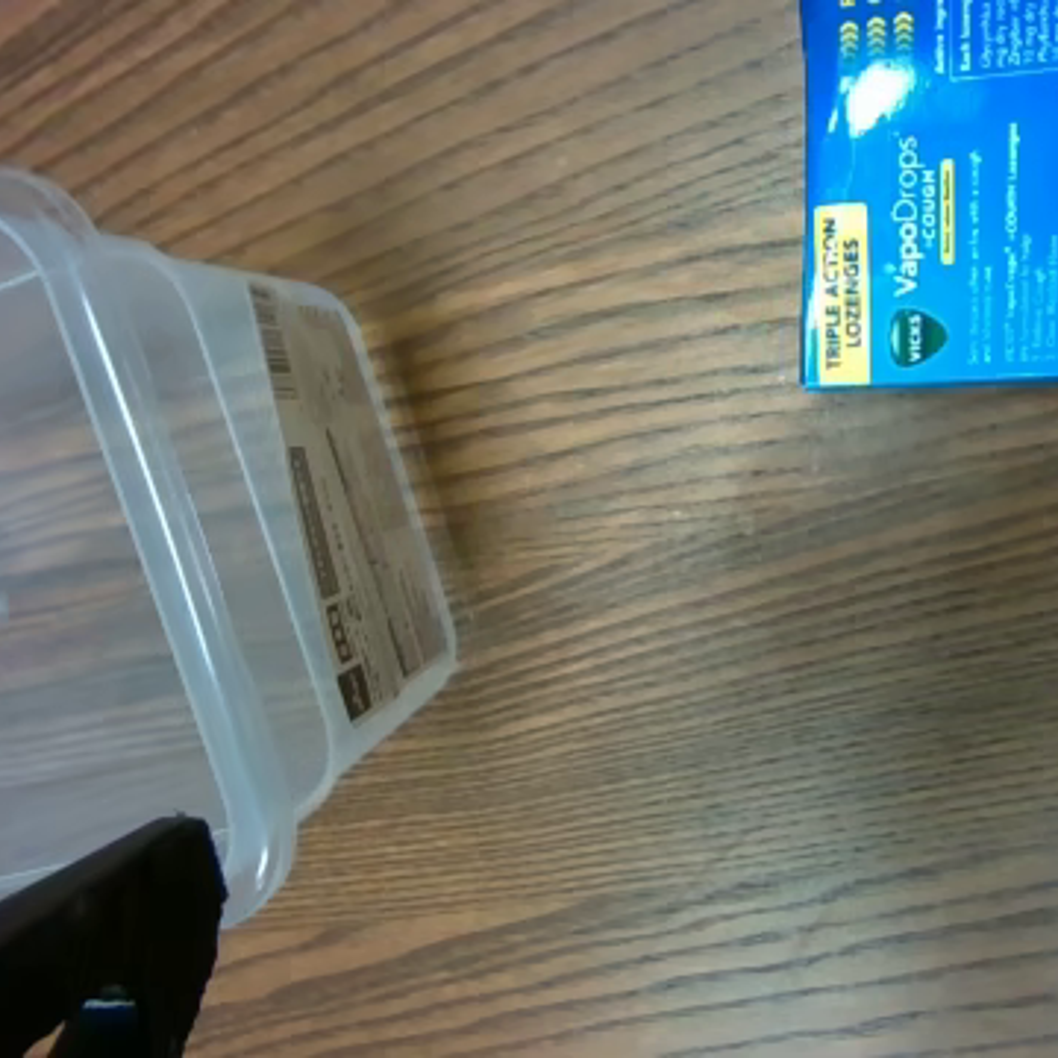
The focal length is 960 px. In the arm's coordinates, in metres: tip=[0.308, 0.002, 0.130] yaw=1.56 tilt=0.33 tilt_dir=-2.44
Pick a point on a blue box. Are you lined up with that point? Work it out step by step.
Blue box: at (1024, 121)
Spot straight below the gripper: (790, 567)
Gap right in the picture ≈ 0.043 m
Gap up in the picture ≈ 0.093 m
Picture right, in the arm's axes = (cos(yaw), sin(yaw)) = (cos(1.56), sin(1.56)) = (0.011, 1.000)
Picture up, in the arm's axes = (-sin(yaw), cos(yaw)) = (-1.000, 0.011)
Move = gap right × picture right + gap up × picture up = 0.043 × (0.011, 1.000) + 0.093 × (-1.000, 0.011) = (-0.093, 0.044) m
New position = tip + move = (0.308, 0.002) + (-0.093, 0.044) = (0.215, 0.046) m
Length of the move = √((-0.093)² + 0.044²) = 0.103 m
Lined up (within 0.02 m)? 0.103 ≥ 0.02, so no
